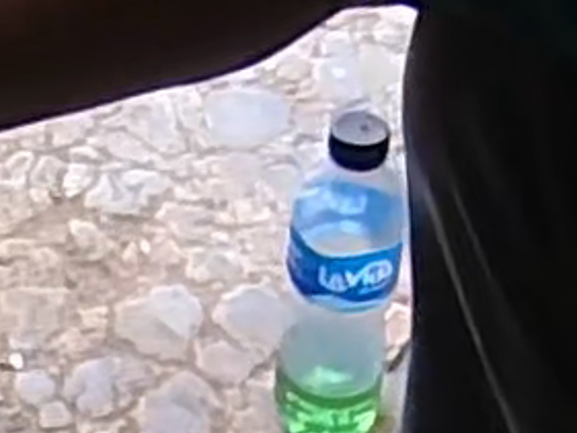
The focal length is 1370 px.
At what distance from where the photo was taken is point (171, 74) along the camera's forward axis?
423 millimetres

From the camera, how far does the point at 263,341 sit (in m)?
0.925

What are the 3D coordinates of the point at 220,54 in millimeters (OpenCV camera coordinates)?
(-21, -51, 427)

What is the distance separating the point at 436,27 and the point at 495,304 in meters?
0.099

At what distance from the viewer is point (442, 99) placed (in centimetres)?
42.6

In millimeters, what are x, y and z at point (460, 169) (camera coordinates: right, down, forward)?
(54, -15, 437)

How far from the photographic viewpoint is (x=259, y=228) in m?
1.001

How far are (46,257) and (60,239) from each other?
18 millimetres

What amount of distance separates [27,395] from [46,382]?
0.051 feet

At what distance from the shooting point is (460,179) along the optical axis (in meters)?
0.439

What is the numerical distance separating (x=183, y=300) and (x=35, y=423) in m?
0.138

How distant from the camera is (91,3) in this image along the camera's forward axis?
0.372m

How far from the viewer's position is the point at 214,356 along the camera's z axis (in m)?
0.912

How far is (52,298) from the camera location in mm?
956

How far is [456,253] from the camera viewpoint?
0.456m

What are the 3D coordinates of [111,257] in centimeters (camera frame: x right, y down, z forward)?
(-12.8, 3.0, 98.7)

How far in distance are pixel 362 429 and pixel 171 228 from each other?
0.751 feet

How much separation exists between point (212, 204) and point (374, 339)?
20.8cm
